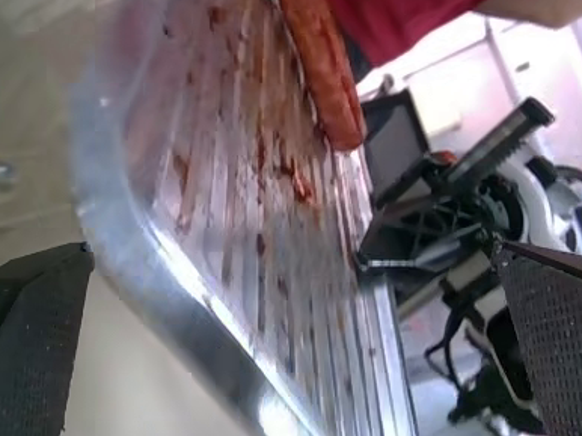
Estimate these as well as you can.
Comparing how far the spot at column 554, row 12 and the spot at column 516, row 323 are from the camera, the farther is the spot at column 554, row 12.
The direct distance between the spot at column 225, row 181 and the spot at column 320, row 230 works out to 2.5 inches.
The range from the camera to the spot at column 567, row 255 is 3.7 inches.
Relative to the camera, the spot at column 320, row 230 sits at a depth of 6.5 inches.
